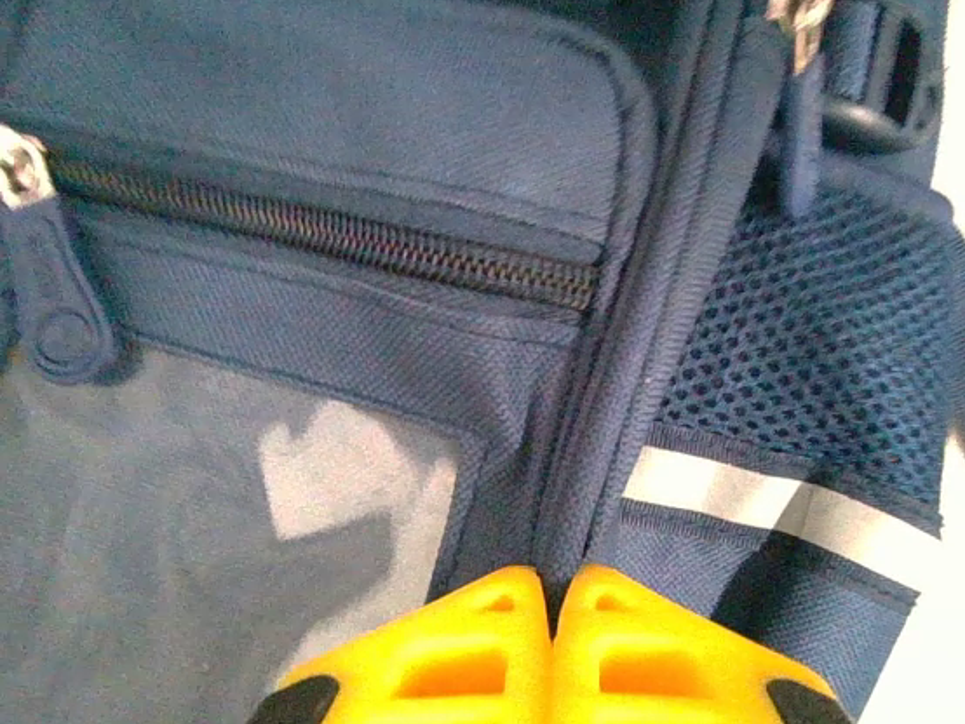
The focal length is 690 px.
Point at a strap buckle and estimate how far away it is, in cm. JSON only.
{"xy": [884, 77], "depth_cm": 13.6}
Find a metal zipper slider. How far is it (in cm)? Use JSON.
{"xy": [63, 324], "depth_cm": 11.2}
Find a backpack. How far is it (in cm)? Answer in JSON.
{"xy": [443, 260], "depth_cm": 10.7}
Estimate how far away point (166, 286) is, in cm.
11.4
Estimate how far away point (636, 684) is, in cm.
7.4
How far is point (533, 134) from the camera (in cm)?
10.7
